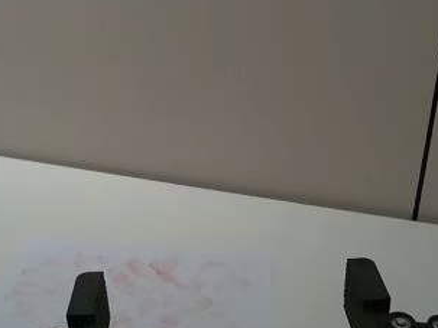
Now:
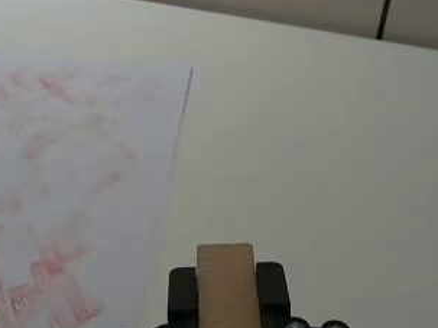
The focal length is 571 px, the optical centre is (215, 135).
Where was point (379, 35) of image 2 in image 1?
[414, 216]
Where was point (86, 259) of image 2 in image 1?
out of view
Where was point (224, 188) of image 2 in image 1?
out of view
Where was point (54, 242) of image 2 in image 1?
out of view
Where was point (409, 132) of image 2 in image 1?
out of view
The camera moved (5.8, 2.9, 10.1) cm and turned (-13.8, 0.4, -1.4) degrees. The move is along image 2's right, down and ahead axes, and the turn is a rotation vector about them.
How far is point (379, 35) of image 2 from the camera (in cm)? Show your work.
Same point in image 1: (414, 216)
Lens distortion: small
With the camera's turn undone = (414, 216) rotated by (13.8, -0.4, 1.4) degrees = (408, 82)
Parallax in y = 82 − 35 = 47 px
Pixels from centre = 82 − 135 = -53 px
Depth = (focal length × move down − pixels from centre × move ahead) / parallax = (571 × 2.9 − (-53) × 10.1) / 47 = (1655.9 − (-535.3)) / 47 = 2191.2 / 47 = 46.6 cm
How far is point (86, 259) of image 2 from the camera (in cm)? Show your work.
Same point in image 1: out of view, so can't triangulate
Depth by eye ≈ 24.6 cm
